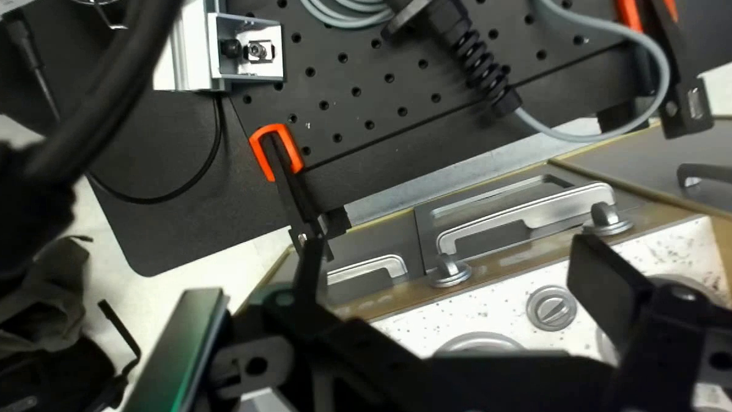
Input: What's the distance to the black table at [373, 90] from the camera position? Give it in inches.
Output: It's about 12.4 in away.
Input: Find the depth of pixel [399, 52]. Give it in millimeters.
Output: 306 mm, roughly.
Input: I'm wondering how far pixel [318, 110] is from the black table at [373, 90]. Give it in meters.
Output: I get 0.043 m.
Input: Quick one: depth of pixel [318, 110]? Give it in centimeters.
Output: 32.3 cm or so.
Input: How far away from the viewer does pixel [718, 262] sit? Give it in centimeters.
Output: Estimated at 46.3 cm.
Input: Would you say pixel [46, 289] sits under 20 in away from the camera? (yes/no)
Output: no
